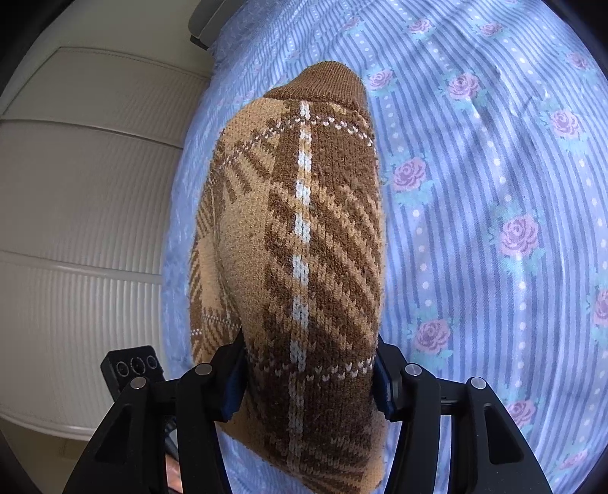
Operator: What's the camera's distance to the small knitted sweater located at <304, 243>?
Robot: 3.3 inches
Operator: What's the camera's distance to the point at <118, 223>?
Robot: 39.4 inches
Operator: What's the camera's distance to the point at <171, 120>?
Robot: 49.3 inches
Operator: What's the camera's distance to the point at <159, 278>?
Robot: 44.9 inches
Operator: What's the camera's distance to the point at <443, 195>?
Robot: 5.8 inches
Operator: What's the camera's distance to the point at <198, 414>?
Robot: 2.3 inches
